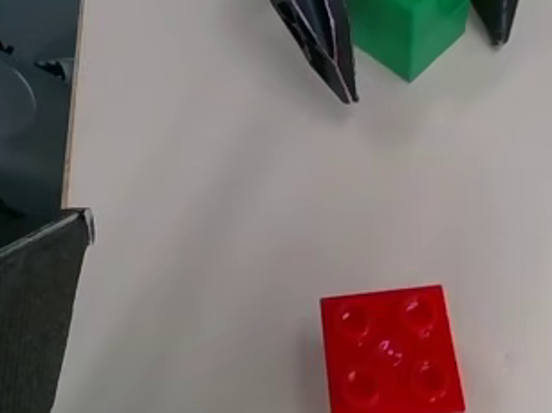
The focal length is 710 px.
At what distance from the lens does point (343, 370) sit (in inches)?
6.28

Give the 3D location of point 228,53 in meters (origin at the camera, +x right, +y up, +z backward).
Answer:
(-0.017, 0.056, -0.257)

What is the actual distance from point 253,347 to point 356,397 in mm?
53

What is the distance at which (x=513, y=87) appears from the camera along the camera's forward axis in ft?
0.784

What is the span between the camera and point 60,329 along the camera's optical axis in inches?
3.55

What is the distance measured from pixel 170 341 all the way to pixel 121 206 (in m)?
0.049

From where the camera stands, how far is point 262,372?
20.1 cm

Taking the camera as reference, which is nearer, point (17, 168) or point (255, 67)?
point (255, 67)

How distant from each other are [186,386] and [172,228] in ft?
0.165

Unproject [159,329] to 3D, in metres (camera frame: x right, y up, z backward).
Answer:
(-0.034, -0.036, -0.210)

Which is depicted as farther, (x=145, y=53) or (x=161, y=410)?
(x=145, y=53)

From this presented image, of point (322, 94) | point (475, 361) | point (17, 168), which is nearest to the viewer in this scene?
point (475, 361)

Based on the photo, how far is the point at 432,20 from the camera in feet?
0.729

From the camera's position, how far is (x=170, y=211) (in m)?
0.228

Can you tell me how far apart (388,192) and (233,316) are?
62 mm

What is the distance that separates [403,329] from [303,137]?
92mm

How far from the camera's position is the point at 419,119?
236 millimetres

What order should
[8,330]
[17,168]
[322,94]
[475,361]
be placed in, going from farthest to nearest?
[17,168] > [322,94] > [475,361] > [8,330]

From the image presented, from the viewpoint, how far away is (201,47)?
26.0cm

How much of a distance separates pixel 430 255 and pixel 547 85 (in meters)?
0.077

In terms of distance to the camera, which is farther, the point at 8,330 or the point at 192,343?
the point at 192,343

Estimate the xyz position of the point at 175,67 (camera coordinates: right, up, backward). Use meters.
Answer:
(-0.036, 0.050, -0.256)

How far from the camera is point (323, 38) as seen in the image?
21.5 centimetres
